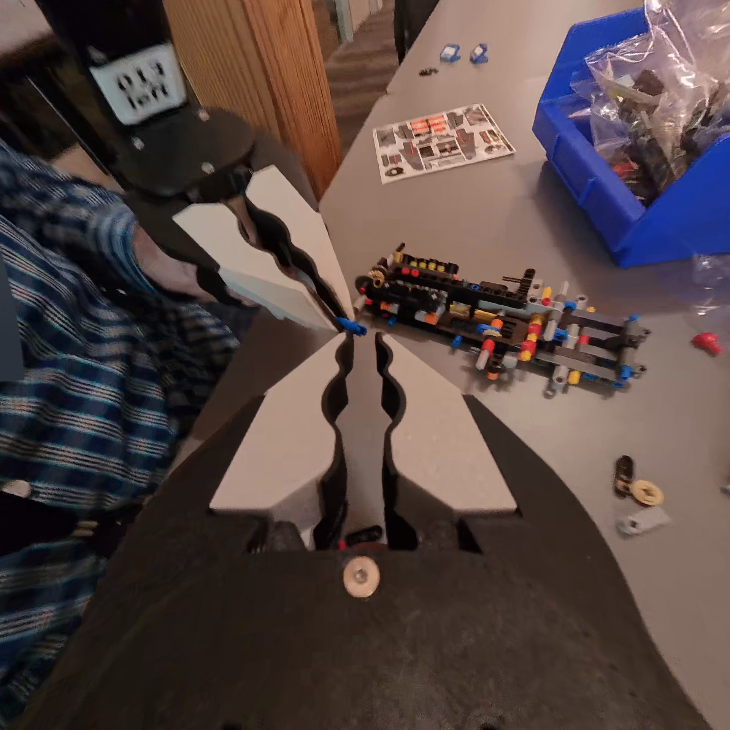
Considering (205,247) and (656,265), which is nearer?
(205,247)

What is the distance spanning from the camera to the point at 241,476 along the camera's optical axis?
0.069 m

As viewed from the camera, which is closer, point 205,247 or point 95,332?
point 205,247

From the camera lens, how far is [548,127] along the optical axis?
29.7 cm

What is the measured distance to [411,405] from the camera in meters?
0.090

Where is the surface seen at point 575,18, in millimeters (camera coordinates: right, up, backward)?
(379, 623, -550)

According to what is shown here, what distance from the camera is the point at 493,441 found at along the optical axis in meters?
0.079

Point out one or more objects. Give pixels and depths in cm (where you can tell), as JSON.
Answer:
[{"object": "tan gear", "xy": [646, 492], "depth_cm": 17.2}, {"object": "sticker sheet", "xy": [442, 142], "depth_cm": 40.7}, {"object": "pin", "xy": [351, 326]}, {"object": "blue bin", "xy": [592, 178], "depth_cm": 24.4}]

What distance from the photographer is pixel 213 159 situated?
0.167 meters

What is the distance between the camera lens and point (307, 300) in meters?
0.148

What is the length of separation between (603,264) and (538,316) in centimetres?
10.5

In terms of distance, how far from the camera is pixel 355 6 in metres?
3.315

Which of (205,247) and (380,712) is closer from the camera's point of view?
(380,712)

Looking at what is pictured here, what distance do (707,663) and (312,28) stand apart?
0.830 meters

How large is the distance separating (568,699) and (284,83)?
676 millimetres

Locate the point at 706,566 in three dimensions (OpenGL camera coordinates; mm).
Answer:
(170, -100, -152)

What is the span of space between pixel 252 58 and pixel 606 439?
25.35 inches

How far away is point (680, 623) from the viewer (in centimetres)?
14.4
